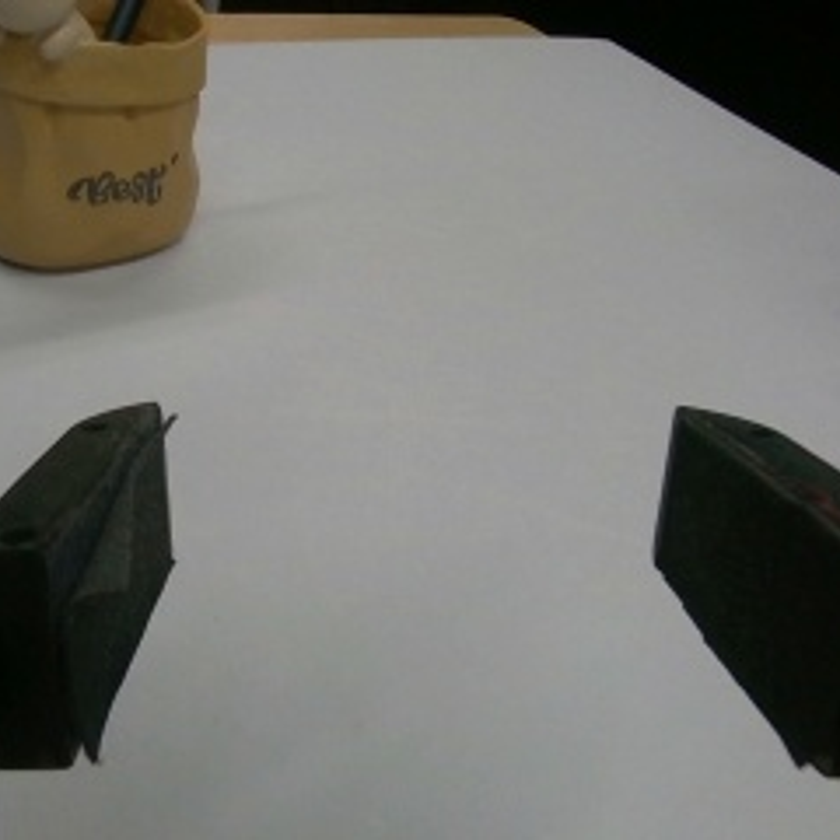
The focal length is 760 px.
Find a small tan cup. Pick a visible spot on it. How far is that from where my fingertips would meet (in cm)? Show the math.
Where the fingertips would meet: pixel (409, 464), depth ≈ 11.2 cm
Small tan cup: pixel (75, 176), depth ≈ 23.6 cm
Ahead = object depth - fingertip depth = 23.6 - 11.2 = 12.4 cm
Right of the fingertips ≈ -9.2 cm
Down from the fingertips ≈ -8.2 cm
Straight-line distance = √(ahead² + right² + down²) = √(12.4² + (-9.2)² + (-8.2)²) = 17.5 cm
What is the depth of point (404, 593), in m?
0.20
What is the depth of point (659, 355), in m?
0.31
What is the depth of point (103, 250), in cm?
25.9
